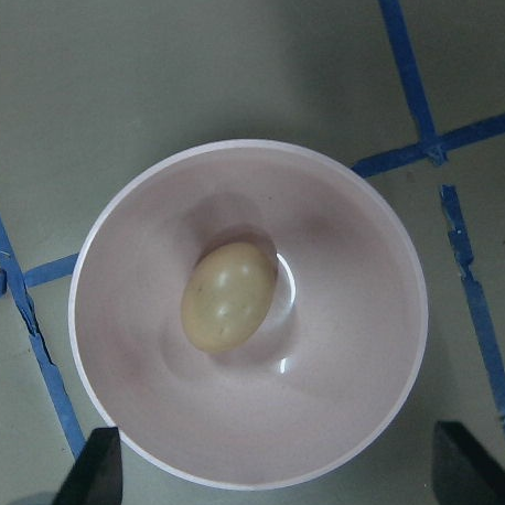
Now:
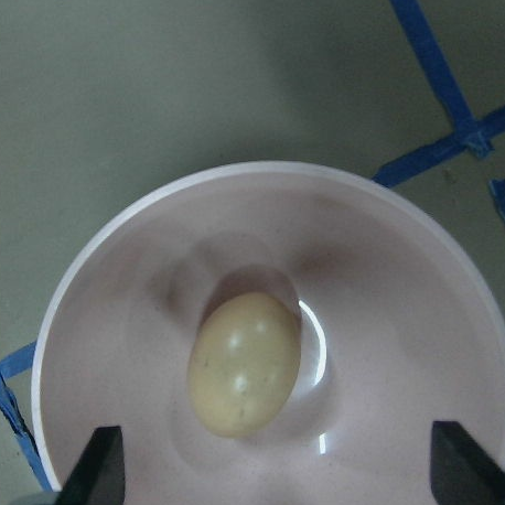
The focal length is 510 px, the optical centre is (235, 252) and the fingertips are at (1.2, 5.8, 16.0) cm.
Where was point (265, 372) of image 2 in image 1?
[244, 303]
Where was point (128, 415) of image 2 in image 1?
[131, 324]
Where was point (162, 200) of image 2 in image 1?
[189, 158]
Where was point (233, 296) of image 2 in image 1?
[227, 242]
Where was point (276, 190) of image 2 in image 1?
[275, 164]
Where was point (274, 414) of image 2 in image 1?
[246, 337]
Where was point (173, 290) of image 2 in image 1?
[180, 232]
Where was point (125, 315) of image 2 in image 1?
[140, 248]
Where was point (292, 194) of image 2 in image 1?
[287, 170]
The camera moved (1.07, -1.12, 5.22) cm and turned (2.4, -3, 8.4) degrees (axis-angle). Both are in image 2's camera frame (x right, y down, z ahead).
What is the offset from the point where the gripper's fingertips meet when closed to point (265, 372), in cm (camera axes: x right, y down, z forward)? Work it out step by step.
Match in image 1: (244, 303)
Lens distortion: small
Corrected for the turn = (244, 303) rotated by (-2.4, 3, -8.4) degrees = (280, 321)
Shift in y = 321 - 372 = -51 px
Pixels from centre = 321 - 252 = 69 px
Depth = (focal length * move down - pixels from centre * move ahead) / shift = (510 * (-1.12) - 69 * 5.22) / (-51) = (-571.2 - 360.18) / (-51) = -931.38 / (-51) = 18.3 cm
Right of the camera = (x - centre x) * depth / focal length = (265 - 235) * 18.3 / 510 = 1.1 cm
Down from the camera = (y - centre y) * depth / focal length = (372 - 252) * 18.3 / 510 = 4.3 cm
Offset = (right, down, depth) - fingertips = (1.1, 4.3, 18.3) - (1.2, 5.8, 16.0) = (-0.1, -1.5, 2.3) cm
If I closed now, would that point be between the fingertips? no
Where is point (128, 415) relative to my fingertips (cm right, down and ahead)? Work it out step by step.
Match in image 1: (131, 324)
Lens distortion: small
Corrected for the turn = (131, 324) rotated by (-2.4, 3, -8.4) degrees = (171, 358)
Shift in y = 358 - 415 = -57 px
Pixels from centre = 358 - 252 = 106 px
Depth = (focal length * move down - pixels from centre * move ahead) / shift = (510 * (-1.12) - 106 * 5.22) / (-57) = (-571.2 - 553.32) / (-57) = -1124.52 / (-57) = 19.7 cm
Right of the camera = (x - centre x) * depth / focal length = (128 - 235) * 19.7 / 510 = -4.1 cm
Down from the camera = (y - centre y) * depth / focal length = (415 - 252) * 19.7 / 510 = 6.3 cm
Offset = (right, down, depth) - fingertips = (-4.1, 6.3, 19.7) - (1.2, 5.8, 16.0) = (-5.3, 0.5, 3.7) cm
If I closed now, would that point be between the fingertips? no
